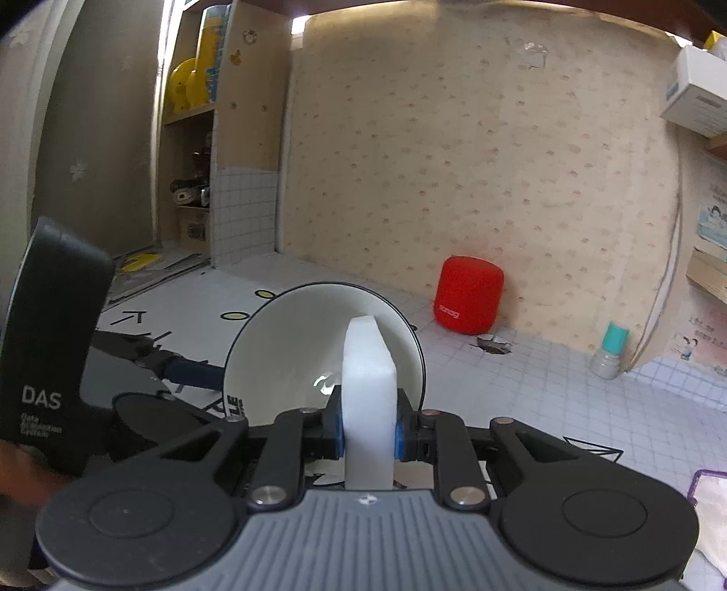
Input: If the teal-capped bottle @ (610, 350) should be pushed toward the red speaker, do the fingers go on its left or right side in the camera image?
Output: right
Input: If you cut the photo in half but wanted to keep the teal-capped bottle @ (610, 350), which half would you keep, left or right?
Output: right
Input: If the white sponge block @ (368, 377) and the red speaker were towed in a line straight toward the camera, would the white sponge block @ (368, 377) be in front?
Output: yes
